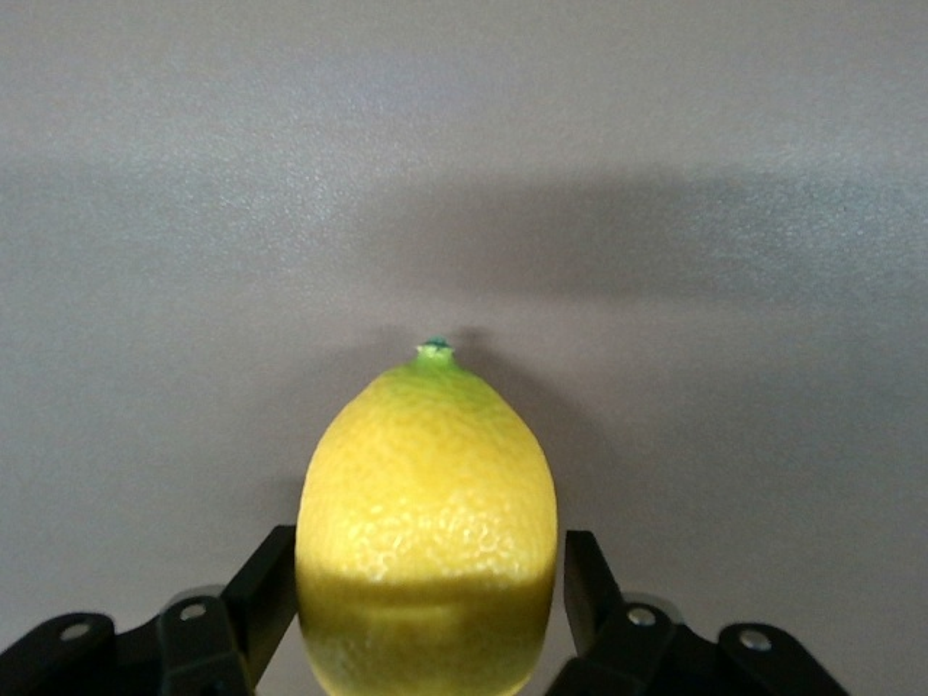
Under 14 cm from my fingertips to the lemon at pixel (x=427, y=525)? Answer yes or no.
Yes.
